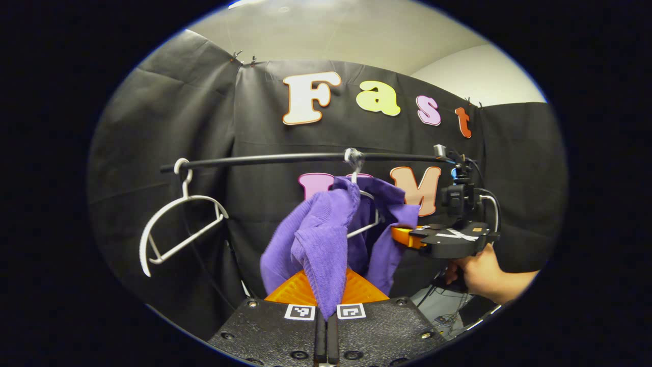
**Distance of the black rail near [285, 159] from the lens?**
Estimated at 29 cm.

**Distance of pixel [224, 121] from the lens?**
Estimated at 53 cm.

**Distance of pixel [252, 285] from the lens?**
Estimated at 64 cm.

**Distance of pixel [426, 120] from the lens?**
Estimated at 68 cm.

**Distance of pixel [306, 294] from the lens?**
Estimated at 8 cm.

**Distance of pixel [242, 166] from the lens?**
Estimated at 60 cm.

